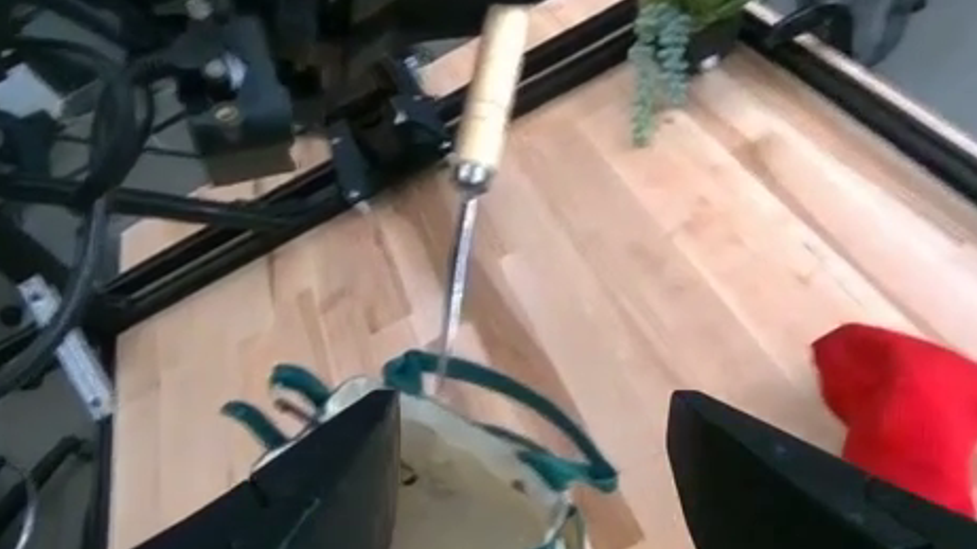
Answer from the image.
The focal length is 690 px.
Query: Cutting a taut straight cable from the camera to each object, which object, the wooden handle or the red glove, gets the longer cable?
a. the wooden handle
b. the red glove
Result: b
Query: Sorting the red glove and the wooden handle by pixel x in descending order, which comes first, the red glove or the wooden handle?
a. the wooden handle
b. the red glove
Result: b
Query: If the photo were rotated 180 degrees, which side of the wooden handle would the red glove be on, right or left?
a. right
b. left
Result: b
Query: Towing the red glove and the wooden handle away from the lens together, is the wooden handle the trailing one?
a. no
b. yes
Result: b
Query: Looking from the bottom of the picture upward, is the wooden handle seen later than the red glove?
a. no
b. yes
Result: b
